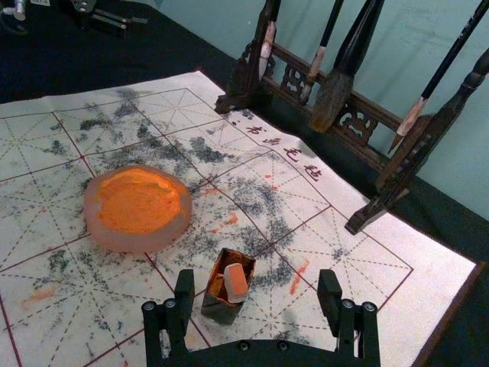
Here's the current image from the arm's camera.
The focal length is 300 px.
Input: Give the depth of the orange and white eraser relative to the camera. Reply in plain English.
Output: I'd estimate 180 mm.
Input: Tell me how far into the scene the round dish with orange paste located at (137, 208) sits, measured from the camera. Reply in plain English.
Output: Estimated at 270 mm.
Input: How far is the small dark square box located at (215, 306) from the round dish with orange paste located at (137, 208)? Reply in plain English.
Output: ~118 mm
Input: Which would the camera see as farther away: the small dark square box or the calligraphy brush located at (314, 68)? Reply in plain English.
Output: The calligraphy brush is the farther one.
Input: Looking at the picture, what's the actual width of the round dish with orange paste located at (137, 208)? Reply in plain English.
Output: About 92 mm.
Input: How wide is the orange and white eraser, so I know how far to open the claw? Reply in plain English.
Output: The orange and white eraser: about 14 mm.
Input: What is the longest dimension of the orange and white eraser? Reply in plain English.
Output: Somewhere around 24 mm.
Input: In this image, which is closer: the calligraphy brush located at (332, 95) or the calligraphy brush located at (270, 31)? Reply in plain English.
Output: The closer one is the calligraphy brush located at (332, 95).
